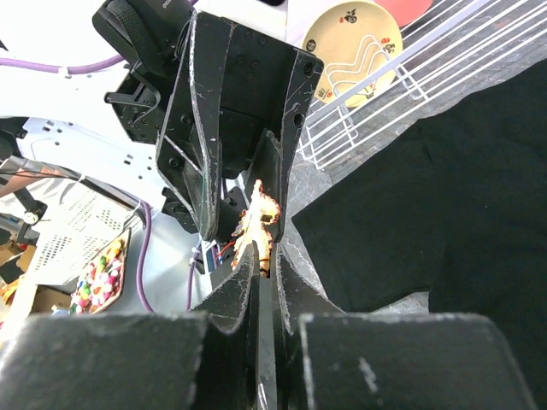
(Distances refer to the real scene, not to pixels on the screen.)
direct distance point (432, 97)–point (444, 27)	12cm
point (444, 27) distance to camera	35cm
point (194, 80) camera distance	18cm
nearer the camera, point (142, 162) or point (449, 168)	Point (449, 168)
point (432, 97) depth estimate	45cm
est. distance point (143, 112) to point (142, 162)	17cm
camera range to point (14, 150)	42cm
